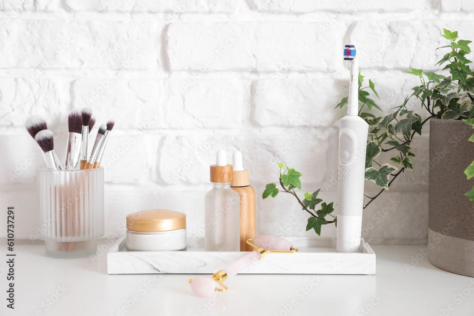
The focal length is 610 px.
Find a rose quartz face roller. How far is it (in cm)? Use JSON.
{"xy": [241, 264], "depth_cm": 64.8}
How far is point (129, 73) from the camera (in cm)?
79.5
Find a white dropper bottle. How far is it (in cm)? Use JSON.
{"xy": [221, 209], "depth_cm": 71.0}
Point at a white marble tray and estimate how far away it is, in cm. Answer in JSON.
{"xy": [272, 263], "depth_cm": 68.0}
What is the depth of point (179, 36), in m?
0.784
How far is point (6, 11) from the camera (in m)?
0.786
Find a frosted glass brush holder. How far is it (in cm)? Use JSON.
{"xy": [71, 211], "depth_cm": 72.2}
